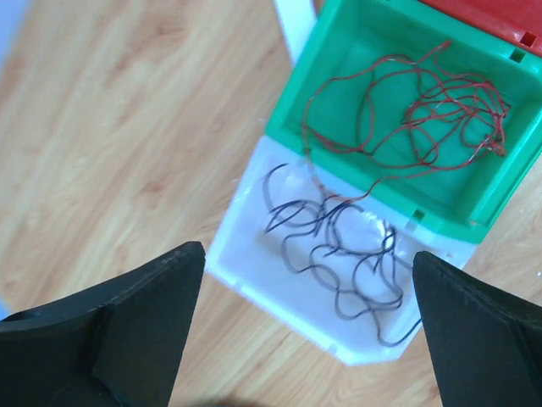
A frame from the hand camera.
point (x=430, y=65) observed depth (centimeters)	28
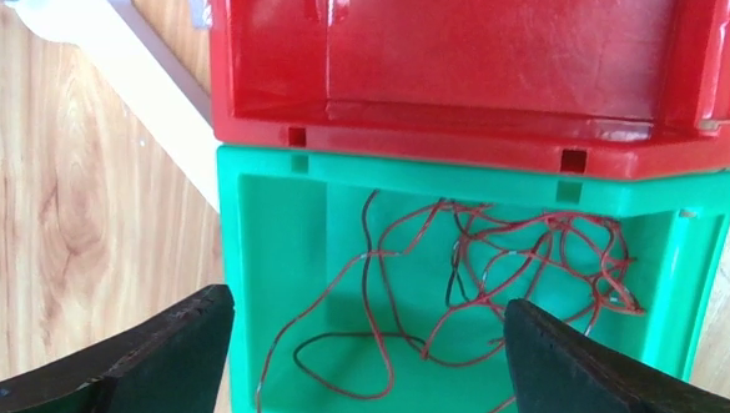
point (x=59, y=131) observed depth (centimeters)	33
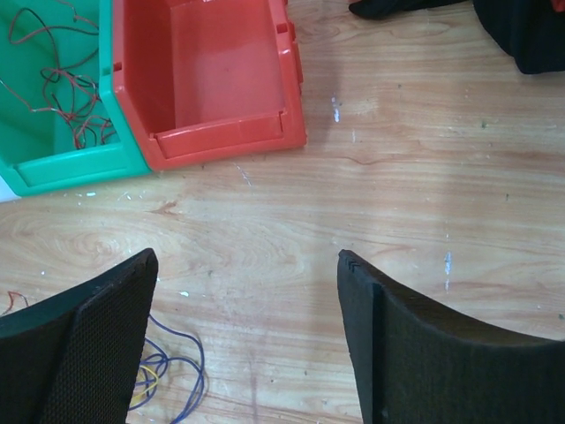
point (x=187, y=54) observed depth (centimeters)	33
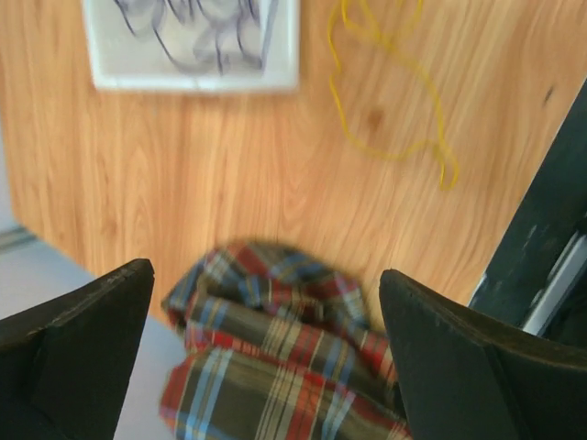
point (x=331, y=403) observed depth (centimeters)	32
